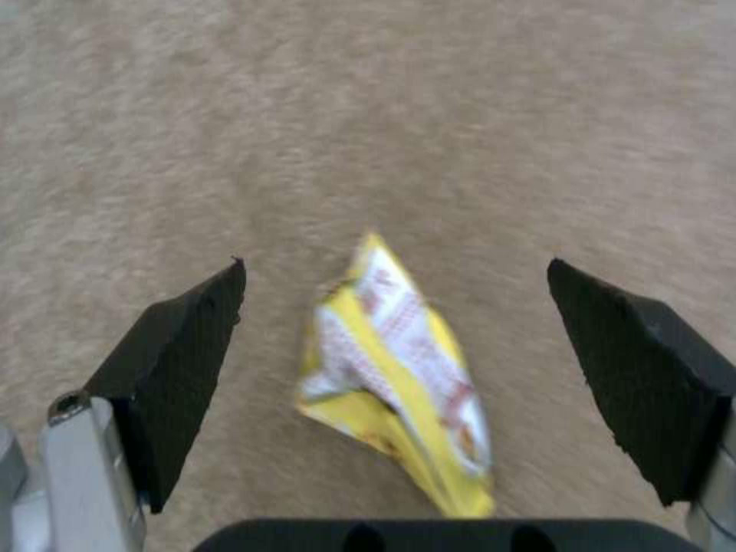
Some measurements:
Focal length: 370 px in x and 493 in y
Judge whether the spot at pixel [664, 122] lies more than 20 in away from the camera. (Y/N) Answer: N
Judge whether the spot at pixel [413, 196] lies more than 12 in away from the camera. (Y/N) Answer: N
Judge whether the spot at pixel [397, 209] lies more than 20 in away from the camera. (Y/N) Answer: N
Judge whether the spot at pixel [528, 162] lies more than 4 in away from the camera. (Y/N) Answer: Y
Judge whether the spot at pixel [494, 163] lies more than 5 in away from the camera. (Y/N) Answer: Y
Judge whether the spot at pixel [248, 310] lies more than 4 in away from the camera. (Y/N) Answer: Y
